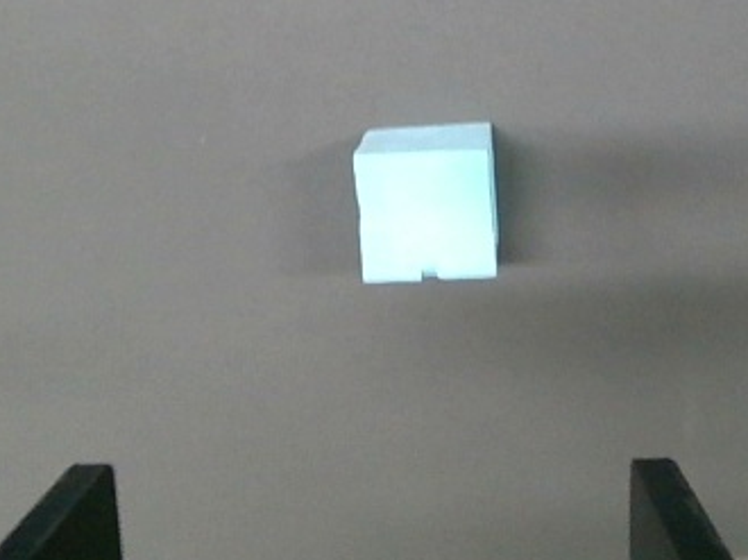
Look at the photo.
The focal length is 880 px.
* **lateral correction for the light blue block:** Right: 5 mm
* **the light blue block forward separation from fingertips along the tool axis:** 214 mm
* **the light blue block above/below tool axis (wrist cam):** Up: 47 mm
